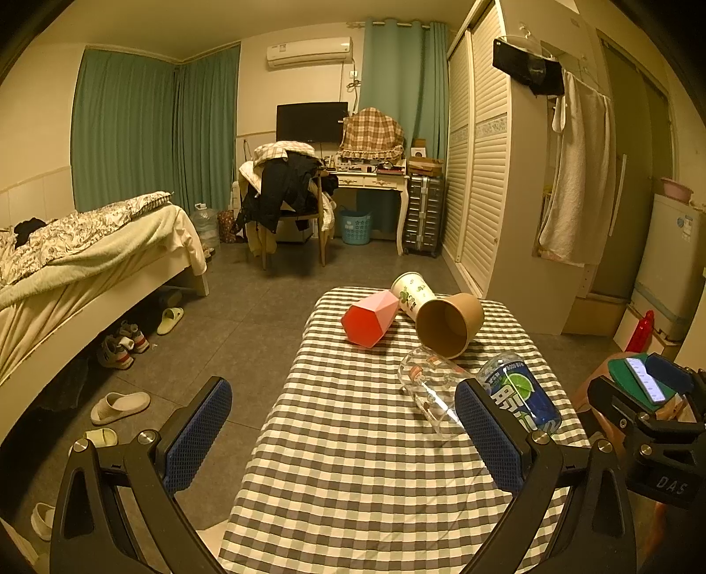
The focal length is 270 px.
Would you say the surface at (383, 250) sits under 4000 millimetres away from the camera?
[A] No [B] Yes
[B]
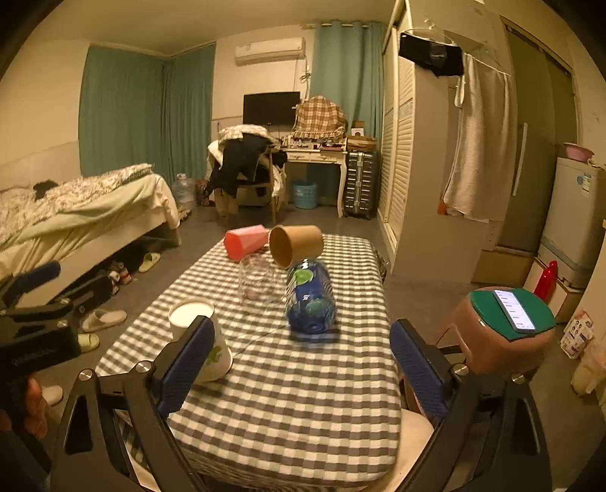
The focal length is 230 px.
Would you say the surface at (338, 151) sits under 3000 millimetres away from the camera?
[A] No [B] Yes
[B]
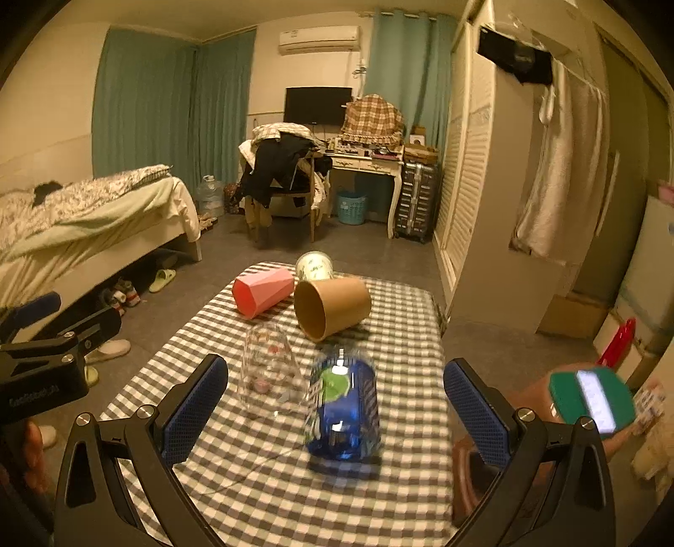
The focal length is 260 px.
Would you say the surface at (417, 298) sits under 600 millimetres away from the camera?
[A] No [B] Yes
[B]
